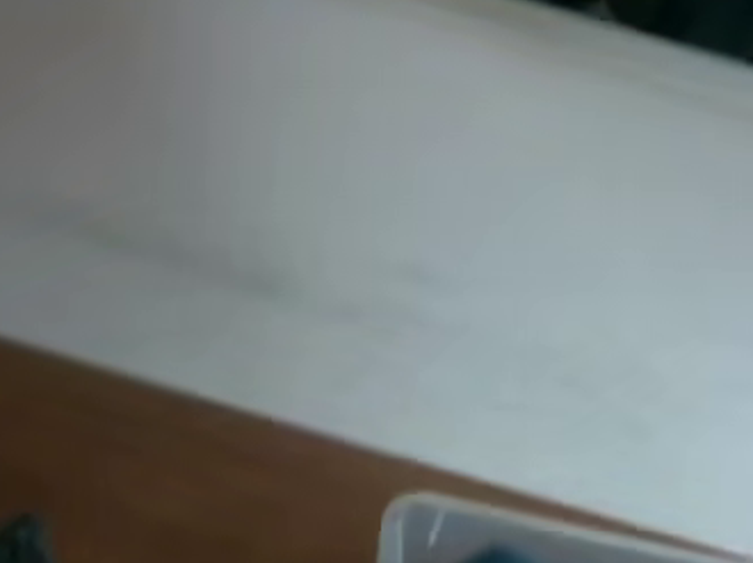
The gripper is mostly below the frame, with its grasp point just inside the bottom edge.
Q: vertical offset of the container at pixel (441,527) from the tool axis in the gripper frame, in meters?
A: 0.221 metres down
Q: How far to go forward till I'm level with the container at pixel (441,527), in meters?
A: ~0.232 metres
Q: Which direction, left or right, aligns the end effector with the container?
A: Right
